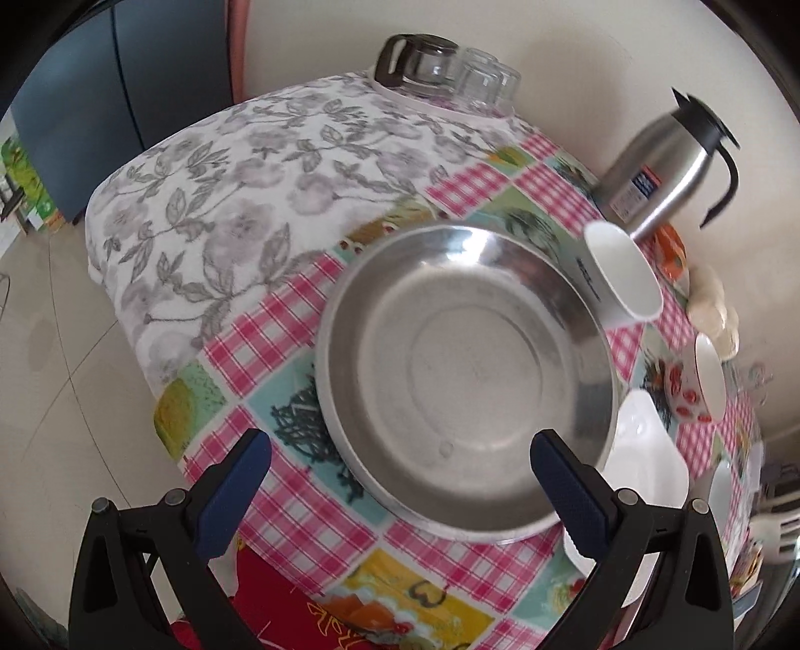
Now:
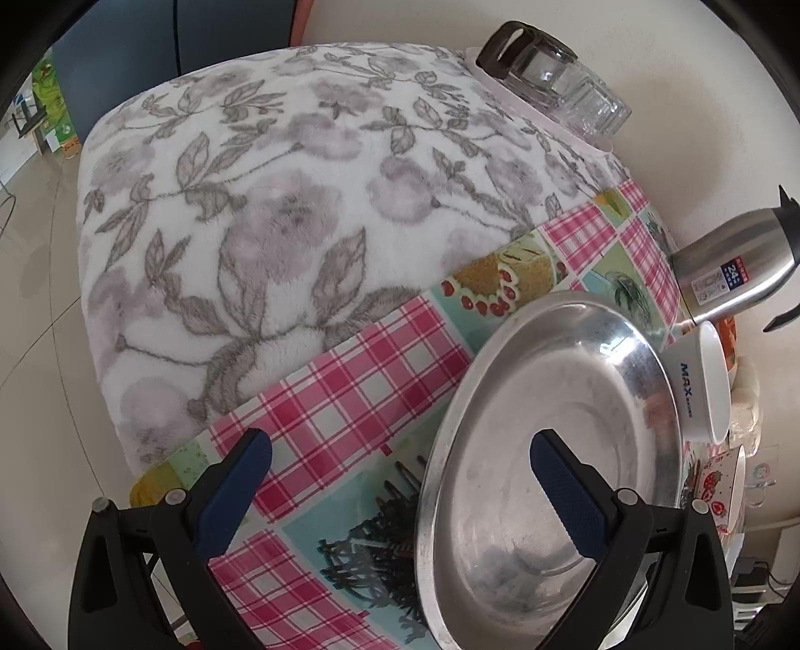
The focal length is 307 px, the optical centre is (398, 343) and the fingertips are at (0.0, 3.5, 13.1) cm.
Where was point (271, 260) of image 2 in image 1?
[234, 253]
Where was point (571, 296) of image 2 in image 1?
[426, 224]
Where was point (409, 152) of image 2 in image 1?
[316, 168]
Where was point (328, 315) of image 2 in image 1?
[270, 275]
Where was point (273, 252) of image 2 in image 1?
[234, 249]
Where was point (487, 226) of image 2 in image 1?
[375, 201]
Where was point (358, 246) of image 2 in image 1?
[285, 234]
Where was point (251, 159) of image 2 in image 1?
[213, 199]
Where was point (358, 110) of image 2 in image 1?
[280, 148]
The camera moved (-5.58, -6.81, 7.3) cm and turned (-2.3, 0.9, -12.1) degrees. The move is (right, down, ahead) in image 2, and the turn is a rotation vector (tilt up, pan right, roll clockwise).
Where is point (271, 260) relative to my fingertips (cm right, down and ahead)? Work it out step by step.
Match in image 1: (234, 253)
Lens distortion: too large to triangulate
Estimated depth ≈ 14.0 cm
Right of the camera ≈ -6.3 cm
Down from the camera ≈ -4.1 cm
Offset = (right, down, depth) − fingertips = (-6.3, -4.1, 14.0) − (0.0, 3.5, 13.1) = (-6.3, -7.6, 0.9) cm
Would the fingertips close on that exact spot? no
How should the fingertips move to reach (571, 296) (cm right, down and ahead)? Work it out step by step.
Match in image 1: (426, 224)
Lens distortion: too large to triangulate
Estimated depth ≈ 14.7 cm
Right of the camera ≈ 9.4 cm
Down from the camera ≈ -2.6 cm
Offset = (right, down, depth) − fingertips = (9.4, -2.6, 14.7) − (0.0, 3.5, 13.1) = (9.4, -6.1, 1.6) cm
Would the fingertips close on that exact spot? no
